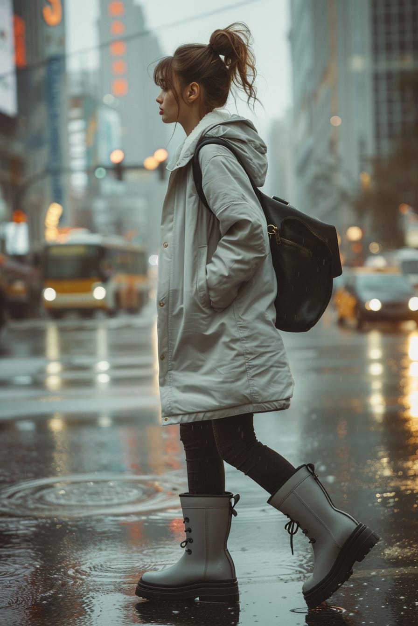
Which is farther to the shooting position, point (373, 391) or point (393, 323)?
point (393, 323)

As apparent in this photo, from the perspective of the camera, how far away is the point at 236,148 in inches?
138

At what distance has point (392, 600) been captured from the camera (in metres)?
3.43

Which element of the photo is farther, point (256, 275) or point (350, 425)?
point (350, 425)

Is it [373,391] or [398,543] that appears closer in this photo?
[398,543]

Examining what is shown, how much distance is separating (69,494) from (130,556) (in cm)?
140

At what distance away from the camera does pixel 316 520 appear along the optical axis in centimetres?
342

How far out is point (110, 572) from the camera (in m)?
3.91

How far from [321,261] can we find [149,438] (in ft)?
13.6

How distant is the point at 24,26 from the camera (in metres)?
76.4

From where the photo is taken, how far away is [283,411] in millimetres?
8789

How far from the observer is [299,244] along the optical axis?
3.56m

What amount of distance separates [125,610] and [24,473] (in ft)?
9.48

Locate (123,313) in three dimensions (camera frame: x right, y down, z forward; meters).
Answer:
(-3.68, 0.01, 44.38)

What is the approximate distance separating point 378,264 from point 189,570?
164 ft

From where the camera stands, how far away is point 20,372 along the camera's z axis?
13.8 m

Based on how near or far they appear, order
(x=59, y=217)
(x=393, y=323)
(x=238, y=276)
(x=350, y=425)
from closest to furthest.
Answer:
(x=238, y=276) → (x=350, y=425) → (x=393, y=323) → (x=59, y=217)

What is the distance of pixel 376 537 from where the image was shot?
342 centimetres

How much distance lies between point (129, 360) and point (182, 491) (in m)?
9.82

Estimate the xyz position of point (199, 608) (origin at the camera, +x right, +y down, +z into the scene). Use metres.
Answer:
(-0.03, 1.00, 3.46)

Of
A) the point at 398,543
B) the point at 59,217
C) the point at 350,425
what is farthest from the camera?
the point at 59,217

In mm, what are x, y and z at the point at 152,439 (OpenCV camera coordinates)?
(-409, 918, 7410)

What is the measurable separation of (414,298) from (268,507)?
765 inches
